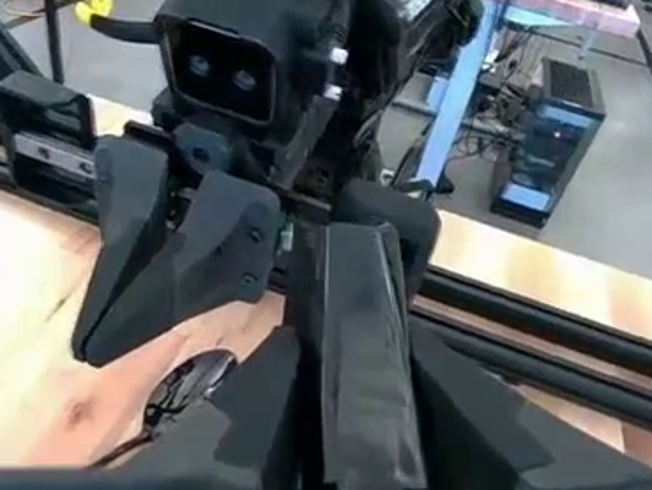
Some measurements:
Prompt: How far is the spot at (640, 262) from me, looking through this camera? [feet] No need to be exact. Just the number.
Response: 8

Prompt: I'd like to know the distance between the spot at (50, 271) and the spot at (504, 38). [feet] No need to be exact. Just the number.
Response: 6

Prompt: Estimate how far from the lens the spot at (504, 38) is. [feet] No need to be exact. Just the number.
Response: 6

Prompt: Assess if the spot at (50, 271) is at a larger distance from the camera than the spot at (527, 457).
Response: yes

Prompt: distance camera the spot at (458, 61)
[feet] No need to be exact. Just the number.
Response: 6

Prompt: Need the camera-distance difference: the spot at (499, 177) minus the spot at (177, 128). [feet] No need to be exact. Just the number.
Response: 8

Prompt: what is distance between the spot at (458, 61) and the spot at (527, 457)
[feet] No need to be exact. Just the number.
Response: 6

